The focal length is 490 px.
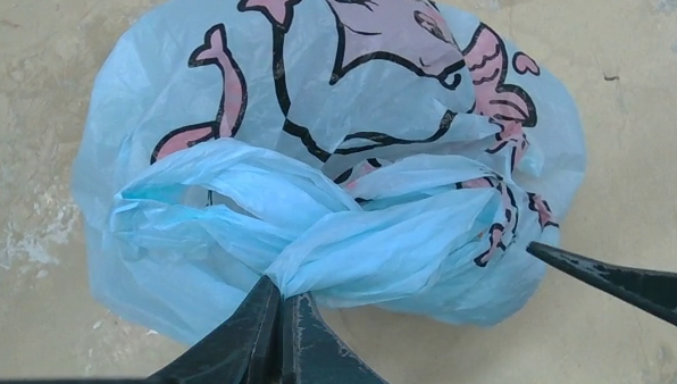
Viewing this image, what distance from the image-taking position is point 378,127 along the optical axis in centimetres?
22.7

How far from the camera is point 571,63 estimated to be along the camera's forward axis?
403mm

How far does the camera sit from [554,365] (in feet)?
1.211

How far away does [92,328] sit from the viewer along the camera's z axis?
0.327 meters

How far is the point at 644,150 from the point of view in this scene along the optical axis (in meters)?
0.402

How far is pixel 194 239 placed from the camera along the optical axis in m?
0.155

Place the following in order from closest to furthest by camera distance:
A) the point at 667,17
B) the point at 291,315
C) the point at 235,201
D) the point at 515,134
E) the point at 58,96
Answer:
the point at 291,315, the point at 235,201, the point at 515,134, the point at 58,96, the point at 667,17

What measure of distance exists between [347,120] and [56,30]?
0.868 ft

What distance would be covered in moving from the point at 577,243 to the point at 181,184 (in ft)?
1.085

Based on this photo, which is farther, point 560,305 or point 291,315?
point 560,305

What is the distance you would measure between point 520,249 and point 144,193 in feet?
0.525

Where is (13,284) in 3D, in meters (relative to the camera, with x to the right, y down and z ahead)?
(-0.227, 0.064, 0.323)

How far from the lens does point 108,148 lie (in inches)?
7.34

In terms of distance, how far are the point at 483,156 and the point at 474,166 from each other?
0.041 m

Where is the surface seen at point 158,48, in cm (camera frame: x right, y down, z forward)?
(-7.0, -5.6, 18.7)

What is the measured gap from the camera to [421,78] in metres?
0.234

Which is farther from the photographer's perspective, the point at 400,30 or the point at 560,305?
the point at 560,305

